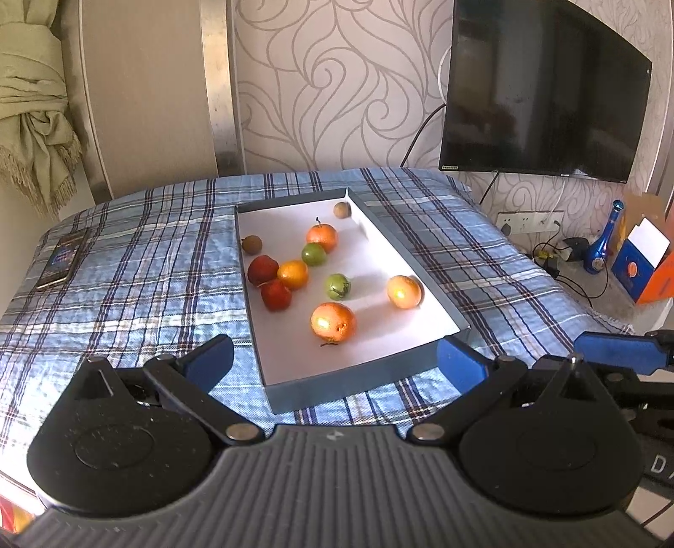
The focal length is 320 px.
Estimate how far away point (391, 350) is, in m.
0.272
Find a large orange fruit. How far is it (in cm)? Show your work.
Location: (333, 323)
Edges: (314, 310), (352, 334)
Size in the image = √((352 - 314)² + (334 - 310)²) = 45 px
Real size ≈ 3.9 cm
Distance from the camera = focal length · real size / size in the image = 320 · 3.9 / 45 = 27.7 cm
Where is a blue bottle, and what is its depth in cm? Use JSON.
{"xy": [600, 249], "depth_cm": 87.5}
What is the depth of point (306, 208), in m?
0.456
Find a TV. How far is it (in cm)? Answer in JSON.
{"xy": [544, 89], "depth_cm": 57.2}
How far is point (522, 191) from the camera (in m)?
0.853
